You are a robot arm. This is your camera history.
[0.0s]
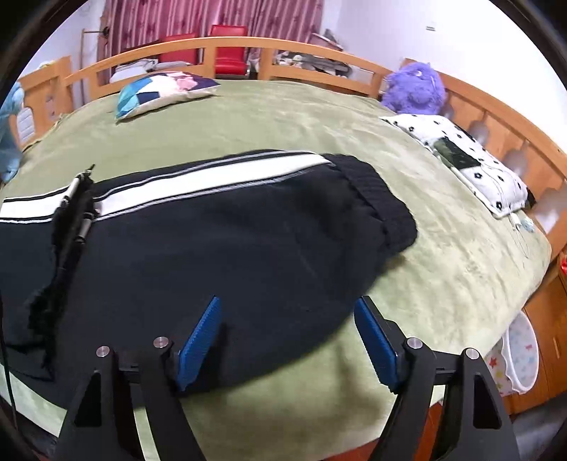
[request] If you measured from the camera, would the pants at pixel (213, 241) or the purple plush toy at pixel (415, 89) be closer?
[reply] the pants
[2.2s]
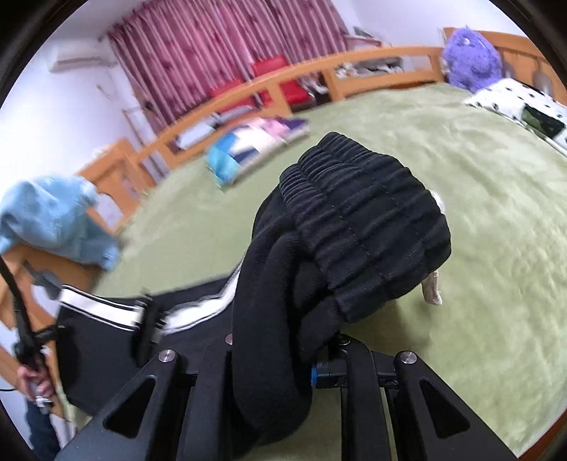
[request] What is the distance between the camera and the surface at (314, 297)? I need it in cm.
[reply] approximately 8.2 cm
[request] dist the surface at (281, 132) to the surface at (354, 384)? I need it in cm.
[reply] approximately 68.6 cm
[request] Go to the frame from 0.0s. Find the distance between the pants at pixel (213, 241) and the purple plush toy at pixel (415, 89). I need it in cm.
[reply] approximately 118.9 cm
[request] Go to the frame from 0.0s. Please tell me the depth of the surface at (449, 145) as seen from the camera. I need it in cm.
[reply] approximately 56.2 cm
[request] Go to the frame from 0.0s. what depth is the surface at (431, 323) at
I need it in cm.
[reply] approximately 17.8 cm
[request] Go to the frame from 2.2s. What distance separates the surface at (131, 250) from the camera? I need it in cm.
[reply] approximately 60.4 cm
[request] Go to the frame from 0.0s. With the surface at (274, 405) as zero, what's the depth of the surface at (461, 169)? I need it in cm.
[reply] approximately 38.8 cm
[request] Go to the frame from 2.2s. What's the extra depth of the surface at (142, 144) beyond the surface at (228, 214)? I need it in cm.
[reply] approximately 129.8 cm
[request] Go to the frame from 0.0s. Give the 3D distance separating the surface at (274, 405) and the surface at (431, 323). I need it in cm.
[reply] approximately 16.9 cm
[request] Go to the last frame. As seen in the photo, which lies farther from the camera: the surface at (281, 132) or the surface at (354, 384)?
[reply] the surface at (281, 132)
